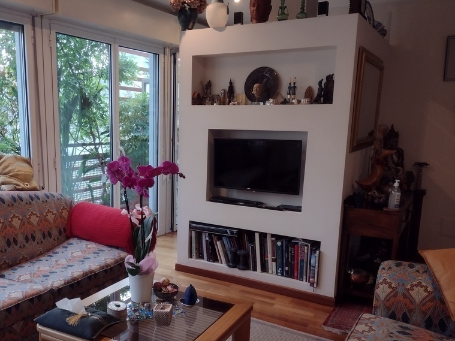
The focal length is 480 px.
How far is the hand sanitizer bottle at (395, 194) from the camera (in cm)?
339.3
